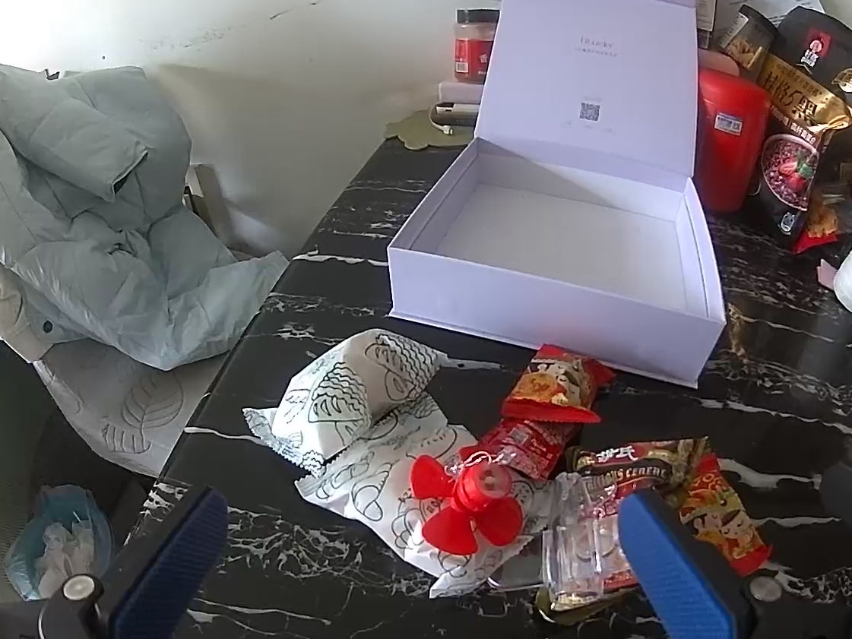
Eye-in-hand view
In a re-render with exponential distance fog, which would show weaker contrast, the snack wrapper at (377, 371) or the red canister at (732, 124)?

the red canister

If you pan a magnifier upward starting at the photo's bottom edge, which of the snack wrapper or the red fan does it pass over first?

the red fan

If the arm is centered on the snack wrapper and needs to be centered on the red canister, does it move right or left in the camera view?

right

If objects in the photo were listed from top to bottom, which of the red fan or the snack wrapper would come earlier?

the snack wrapper

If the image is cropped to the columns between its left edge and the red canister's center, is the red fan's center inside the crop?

yes

